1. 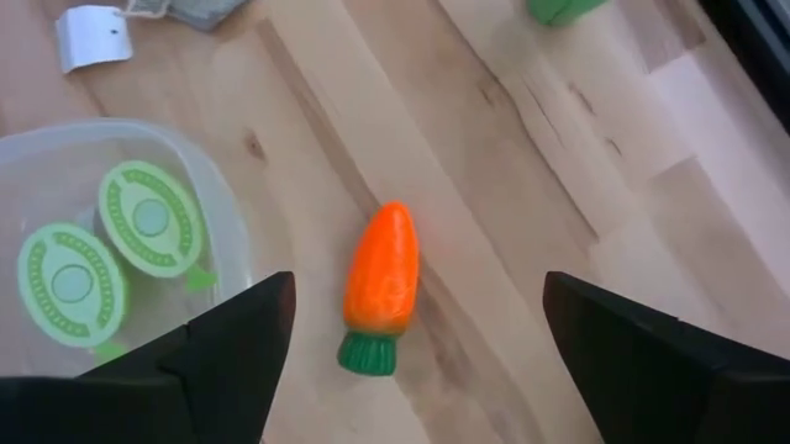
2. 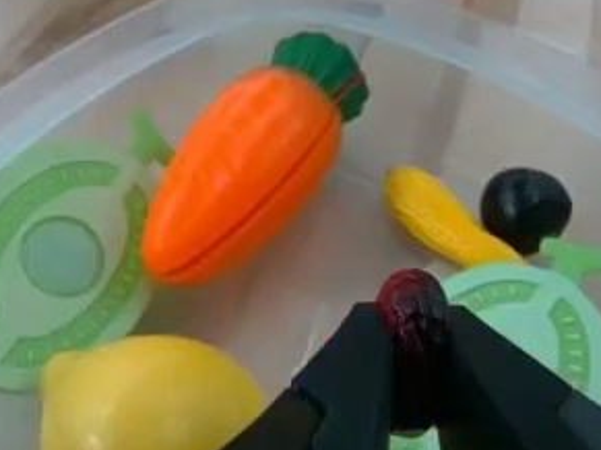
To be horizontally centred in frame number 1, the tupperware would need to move right.
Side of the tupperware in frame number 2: right.
